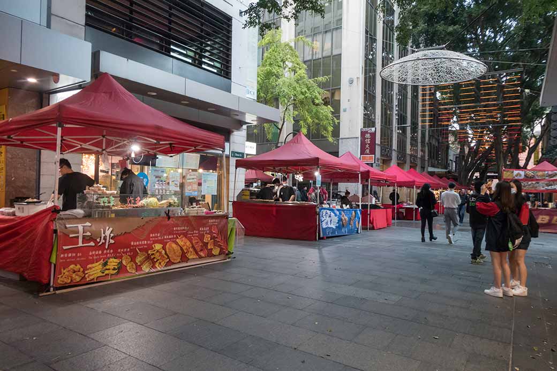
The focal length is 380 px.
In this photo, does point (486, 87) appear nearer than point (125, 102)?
No

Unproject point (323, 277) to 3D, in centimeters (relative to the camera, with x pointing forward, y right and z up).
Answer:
(688, 82, -168)

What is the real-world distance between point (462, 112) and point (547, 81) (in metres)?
15.1

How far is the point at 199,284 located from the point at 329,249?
486cm

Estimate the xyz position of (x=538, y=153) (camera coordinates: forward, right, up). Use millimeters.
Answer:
(46375, 32100, 3901)

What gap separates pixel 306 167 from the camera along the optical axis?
14.2 m

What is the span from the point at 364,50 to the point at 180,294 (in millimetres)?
28243

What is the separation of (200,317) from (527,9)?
10360 millimetres

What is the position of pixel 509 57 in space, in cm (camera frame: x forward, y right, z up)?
(2022, 1244, 692)

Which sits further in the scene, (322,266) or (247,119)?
(247,119)

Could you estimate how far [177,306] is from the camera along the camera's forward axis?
4.95m

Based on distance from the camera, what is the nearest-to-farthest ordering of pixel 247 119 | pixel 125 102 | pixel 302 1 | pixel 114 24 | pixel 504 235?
pixel 504 235, pixel 125 102, pixel 302 1, pixel 114 24, pixel 247 119

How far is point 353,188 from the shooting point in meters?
29.4

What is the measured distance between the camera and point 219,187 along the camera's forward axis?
16.8 meters

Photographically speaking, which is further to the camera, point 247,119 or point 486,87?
point 486,87

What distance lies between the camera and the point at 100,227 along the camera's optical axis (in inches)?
235

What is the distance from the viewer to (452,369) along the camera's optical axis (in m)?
3.35

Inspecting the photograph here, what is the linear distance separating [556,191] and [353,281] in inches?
616

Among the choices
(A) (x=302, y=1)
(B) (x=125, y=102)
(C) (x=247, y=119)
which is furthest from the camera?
(C) (x=247, y=119)

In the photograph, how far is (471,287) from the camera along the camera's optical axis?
6449 millimetres

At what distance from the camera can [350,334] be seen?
13.6ft

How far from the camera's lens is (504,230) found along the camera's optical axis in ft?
18.2

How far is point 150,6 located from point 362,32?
2089 centimetres
